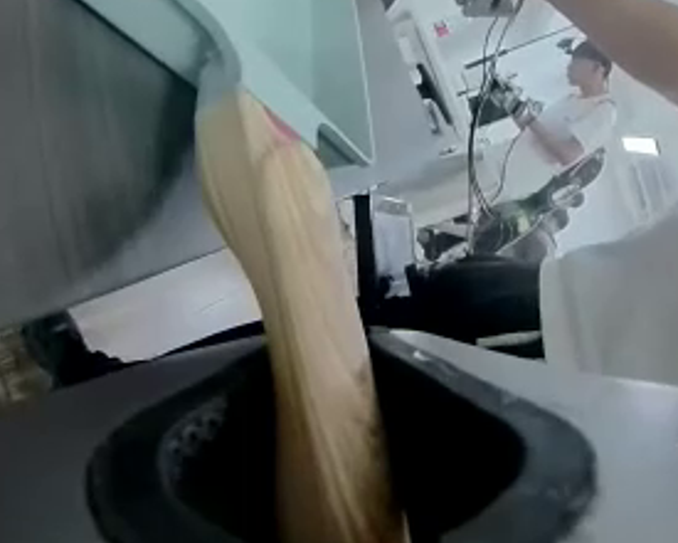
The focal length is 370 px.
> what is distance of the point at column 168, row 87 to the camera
about 11.7 centimetres
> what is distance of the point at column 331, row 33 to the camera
about 20.7 centimetres
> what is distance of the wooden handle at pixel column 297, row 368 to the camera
about 8.7 centimetres
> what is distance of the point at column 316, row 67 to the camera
about 20.4 centimetres
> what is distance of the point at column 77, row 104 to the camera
about 8.2 centimetres
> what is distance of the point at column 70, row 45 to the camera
about 7.8 centimetres
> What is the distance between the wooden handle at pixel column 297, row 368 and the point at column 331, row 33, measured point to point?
about 21.1 centimetres
